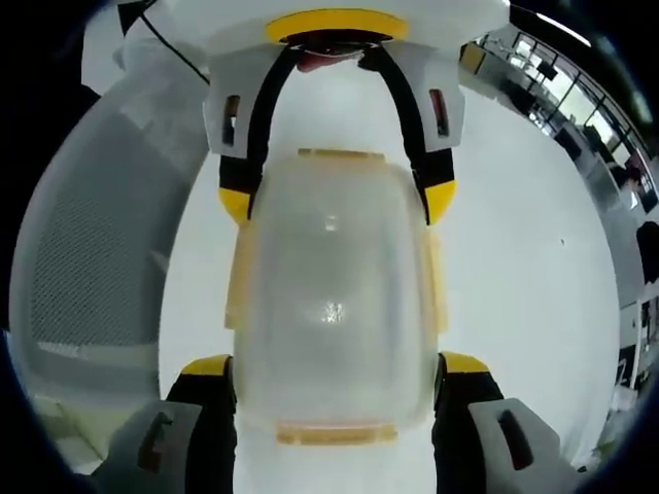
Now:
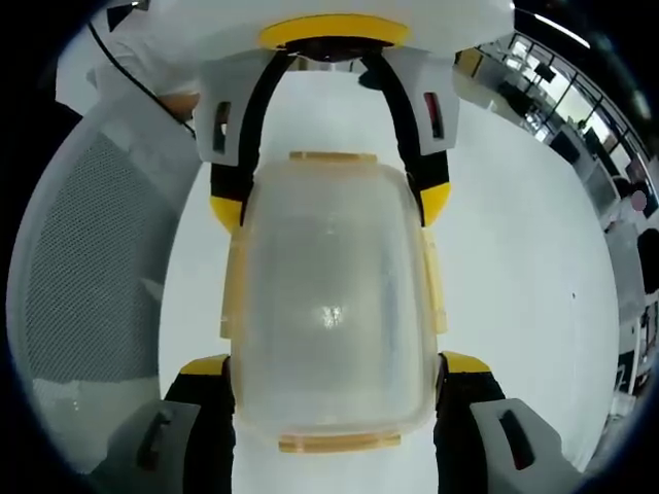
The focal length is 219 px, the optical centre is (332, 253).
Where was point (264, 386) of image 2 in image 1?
[269, 235]
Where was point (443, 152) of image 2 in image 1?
on the gripper
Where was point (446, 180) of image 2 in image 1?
on the gripper
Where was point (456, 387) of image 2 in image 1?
on the gripper
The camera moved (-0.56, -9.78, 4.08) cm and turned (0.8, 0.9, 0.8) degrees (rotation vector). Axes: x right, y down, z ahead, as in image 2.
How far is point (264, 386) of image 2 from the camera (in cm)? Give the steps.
Same point in image 1: (269, 235)
Lens distortion: too large to triangulate
Depth by eye ≈ 11.8 cm
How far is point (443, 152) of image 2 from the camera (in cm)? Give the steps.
Same point in image 1: it moves with the camera, so can't triangulate
Depth by eye ≈ 9.2 cm
